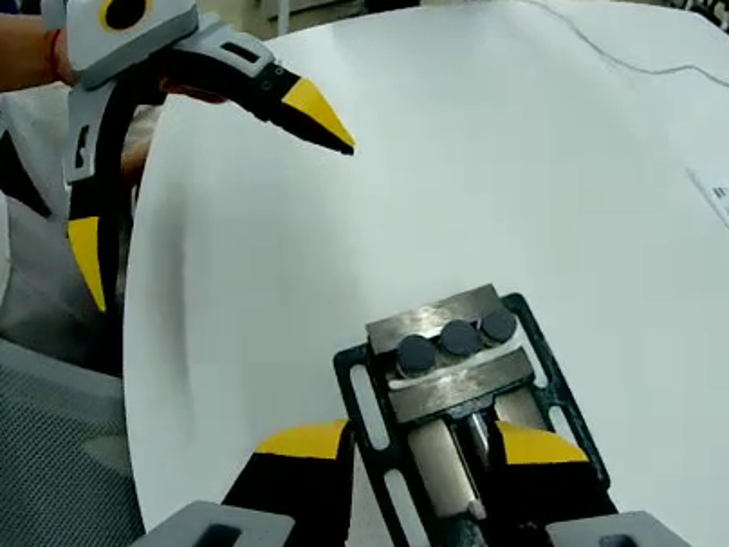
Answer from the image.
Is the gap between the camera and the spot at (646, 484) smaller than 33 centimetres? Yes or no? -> yes
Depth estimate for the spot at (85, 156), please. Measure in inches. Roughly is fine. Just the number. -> 6
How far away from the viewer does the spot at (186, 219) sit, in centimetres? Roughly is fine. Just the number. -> 34
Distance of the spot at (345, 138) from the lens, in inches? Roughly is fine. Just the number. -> 8
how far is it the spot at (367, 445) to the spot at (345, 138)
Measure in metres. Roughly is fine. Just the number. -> 0.18
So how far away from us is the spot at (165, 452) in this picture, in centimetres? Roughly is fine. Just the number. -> 23
